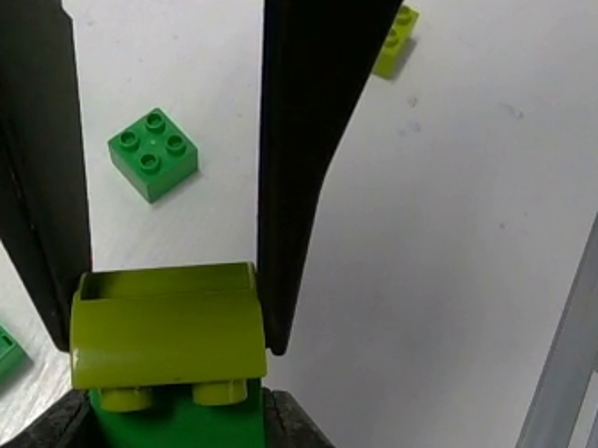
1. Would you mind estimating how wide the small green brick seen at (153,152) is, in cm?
3.4 centimetres
